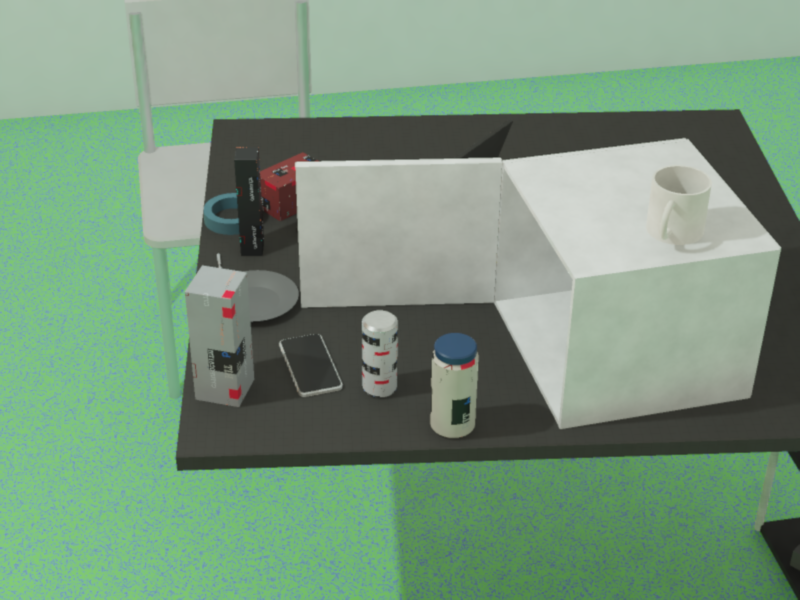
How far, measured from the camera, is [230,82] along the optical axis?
10.842ft

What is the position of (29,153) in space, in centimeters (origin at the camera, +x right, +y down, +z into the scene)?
(-114.1, -45.1, 427.3)

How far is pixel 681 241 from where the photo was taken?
1.988m

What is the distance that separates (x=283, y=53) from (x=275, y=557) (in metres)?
1.185

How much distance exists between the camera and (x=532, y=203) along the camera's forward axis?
208.1 centimetres

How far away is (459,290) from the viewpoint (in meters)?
2.320

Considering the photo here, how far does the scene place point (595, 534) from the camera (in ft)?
9.745

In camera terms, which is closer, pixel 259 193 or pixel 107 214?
pixel 259 193

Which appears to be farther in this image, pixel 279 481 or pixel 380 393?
pixel 279 481

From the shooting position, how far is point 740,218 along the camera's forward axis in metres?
2.051

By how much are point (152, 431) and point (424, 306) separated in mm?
1127

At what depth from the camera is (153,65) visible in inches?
127.67

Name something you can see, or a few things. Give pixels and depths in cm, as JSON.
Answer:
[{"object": "phone", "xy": [310, 365], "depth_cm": 218.7}, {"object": "jar", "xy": [454, 385], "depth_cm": 199.7}]

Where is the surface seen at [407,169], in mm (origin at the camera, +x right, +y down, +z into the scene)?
(12, -205, 2178)

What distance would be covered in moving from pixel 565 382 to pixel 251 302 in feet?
1.930

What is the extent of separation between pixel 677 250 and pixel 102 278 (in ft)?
6.955

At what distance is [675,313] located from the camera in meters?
2.005

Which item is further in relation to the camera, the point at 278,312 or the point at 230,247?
the point at 230,247
